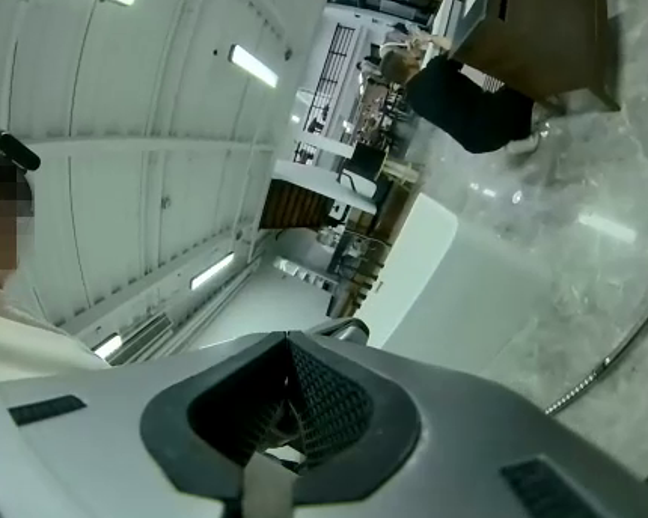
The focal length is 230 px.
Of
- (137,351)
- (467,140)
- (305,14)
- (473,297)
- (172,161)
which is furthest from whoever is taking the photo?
(305,14)

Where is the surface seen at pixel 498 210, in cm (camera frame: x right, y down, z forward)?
(119.1, -28.7, 138.1)

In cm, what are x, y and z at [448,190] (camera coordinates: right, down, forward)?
(136.2, -69.5, 230.6)

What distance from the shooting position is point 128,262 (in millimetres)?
1919

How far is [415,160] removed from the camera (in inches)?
143.01

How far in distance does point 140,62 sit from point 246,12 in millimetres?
1574

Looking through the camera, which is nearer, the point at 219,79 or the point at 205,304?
the point at 219,79

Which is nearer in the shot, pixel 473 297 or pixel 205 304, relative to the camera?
pixel 473 297

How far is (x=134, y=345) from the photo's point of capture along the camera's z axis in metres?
2.221

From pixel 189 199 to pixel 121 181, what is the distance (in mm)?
1049

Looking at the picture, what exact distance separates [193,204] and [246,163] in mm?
1237

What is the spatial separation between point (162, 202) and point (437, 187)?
323.2 centimetres

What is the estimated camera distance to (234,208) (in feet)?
12.252

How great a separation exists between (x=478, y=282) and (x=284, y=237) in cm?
534.4

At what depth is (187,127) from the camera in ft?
6.186

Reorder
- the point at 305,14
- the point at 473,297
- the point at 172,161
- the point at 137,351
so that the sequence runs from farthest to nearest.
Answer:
the point at 305,14 > the point at 137,351 > the point at 172,161 > the point at 473,297

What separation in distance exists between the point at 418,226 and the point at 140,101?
230.2cm

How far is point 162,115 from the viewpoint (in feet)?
4.939

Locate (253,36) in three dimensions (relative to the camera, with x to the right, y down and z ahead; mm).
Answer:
(-790, -2789, 1981)

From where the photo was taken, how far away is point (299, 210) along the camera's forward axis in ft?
17.571

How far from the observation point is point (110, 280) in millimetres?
1753

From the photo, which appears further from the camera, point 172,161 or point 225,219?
point 225,219

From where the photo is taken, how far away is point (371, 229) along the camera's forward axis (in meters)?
4.269
